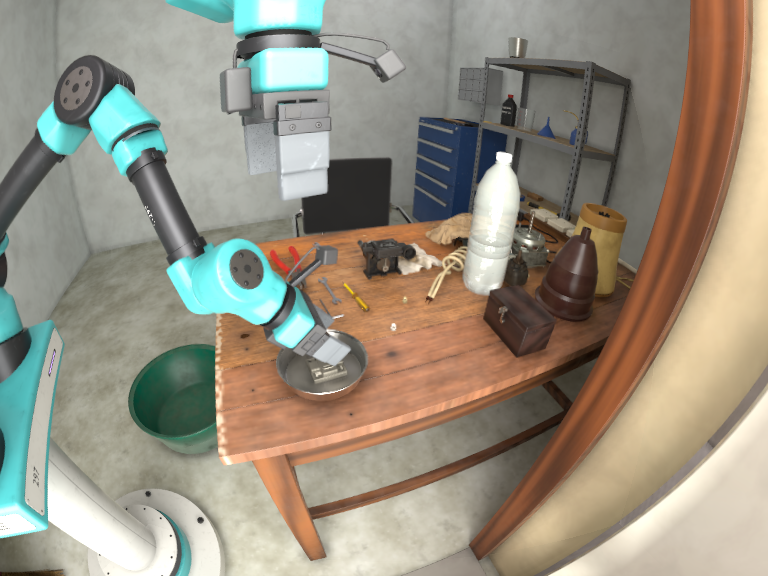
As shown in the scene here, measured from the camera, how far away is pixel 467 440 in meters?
1.286

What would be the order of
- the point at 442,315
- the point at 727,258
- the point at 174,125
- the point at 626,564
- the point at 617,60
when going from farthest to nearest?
the point at 174,125
the point at 617,60
the point at 442,315
the point at 626,564
the point at 727,258

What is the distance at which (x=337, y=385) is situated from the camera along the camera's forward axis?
1.771 feet

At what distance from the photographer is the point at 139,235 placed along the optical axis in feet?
8.854

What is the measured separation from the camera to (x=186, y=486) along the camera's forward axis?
101.1 centimetres

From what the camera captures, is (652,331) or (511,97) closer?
(652,331)

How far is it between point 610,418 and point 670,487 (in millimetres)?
1233

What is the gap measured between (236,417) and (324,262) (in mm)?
278

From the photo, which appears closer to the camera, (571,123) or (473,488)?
(473,488)

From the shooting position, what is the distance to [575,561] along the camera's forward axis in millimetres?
426

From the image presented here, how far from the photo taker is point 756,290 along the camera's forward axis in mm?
225

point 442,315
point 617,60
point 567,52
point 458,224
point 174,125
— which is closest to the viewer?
point 442,315

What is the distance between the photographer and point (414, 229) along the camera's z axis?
1117mm

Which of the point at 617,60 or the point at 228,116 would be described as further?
the point at 228,116

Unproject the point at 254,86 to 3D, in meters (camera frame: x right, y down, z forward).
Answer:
(-0.097, -0.151, 0.219)

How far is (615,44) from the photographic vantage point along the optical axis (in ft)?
4.427

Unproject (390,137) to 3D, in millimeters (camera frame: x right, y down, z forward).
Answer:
(63, -1455, 3158)

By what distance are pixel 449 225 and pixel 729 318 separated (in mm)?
803

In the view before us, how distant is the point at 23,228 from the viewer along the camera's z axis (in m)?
1.452

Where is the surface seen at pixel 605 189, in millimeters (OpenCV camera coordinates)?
(1338, -595, 1755)

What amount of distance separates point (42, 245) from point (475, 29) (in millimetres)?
3973

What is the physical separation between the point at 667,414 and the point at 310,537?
83.4 centimetres

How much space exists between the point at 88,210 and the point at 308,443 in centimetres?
336.8
